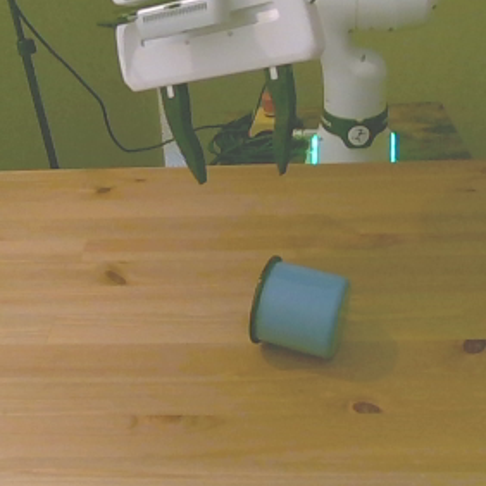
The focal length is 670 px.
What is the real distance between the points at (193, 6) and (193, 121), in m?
0.118
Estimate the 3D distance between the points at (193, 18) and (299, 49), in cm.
10.6
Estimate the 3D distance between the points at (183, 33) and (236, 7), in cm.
5.9
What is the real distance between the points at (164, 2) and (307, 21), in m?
0.136
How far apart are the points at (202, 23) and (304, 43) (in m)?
0.100
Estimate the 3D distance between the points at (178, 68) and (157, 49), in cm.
2.7
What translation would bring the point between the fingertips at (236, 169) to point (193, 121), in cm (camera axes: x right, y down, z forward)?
-4.3, -4.9, 0.9
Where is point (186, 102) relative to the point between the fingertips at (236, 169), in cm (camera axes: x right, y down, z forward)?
-4.9, -6.6, -0.2
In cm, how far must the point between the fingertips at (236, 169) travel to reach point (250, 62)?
10.8
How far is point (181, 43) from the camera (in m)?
0.627
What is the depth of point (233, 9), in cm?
60.0
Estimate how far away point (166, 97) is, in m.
0.656
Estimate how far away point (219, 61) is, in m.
0.616
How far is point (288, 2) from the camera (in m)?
0.577
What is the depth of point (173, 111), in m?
0.658
